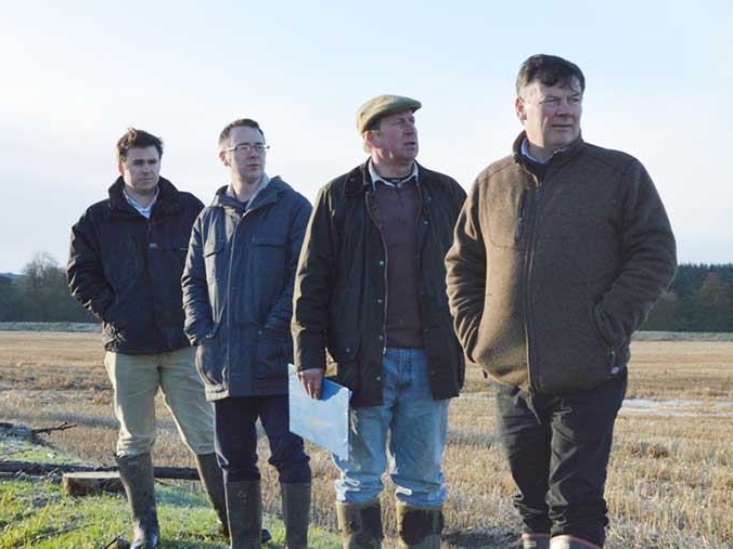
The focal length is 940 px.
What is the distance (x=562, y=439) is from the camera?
11.8 ft

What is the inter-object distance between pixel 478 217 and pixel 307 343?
3.30 feet

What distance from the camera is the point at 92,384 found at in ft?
71.4

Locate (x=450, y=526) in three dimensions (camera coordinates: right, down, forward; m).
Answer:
(0.58, 1.75, 6.50)

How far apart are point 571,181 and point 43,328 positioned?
6957 cm

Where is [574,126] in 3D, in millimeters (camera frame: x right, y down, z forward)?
(814, -583, 3667)

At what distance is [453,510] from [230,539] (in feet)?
7.19

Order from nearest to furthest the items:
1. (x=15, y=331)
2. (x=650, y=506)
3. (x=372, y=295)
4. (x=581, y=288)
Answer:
(x=581, y=288) < (x=372, y=295) < (x=650, y=506) < (x=15, y=331)

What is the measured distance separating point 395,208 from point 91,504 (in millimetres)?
3204

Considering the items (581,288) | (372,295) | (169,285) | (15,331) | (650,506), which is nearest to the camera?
(581,288)

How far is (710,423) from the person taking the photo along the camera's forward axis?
1505 centimetres

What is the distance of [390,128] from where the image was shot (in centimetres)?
426

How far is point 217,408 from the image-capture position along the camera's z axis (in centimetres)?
493

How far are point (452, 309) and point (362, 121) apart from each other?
100 centimetres

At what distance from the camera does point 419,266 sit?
14.0 feet

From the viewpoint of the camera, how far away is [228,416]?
4.90m

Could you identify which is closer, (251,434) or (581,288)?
(581,288)

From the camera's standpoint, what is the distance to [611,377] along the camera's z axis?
11.6 ft

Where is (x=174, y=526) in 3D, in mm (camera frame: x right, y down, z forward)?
(-1134, 1490, 5597)

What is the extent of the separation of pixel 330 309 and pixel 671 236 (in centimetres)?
163

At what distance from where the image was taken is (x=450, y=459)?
9.57 m

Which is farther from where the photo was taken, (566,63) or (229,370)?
(229,370)
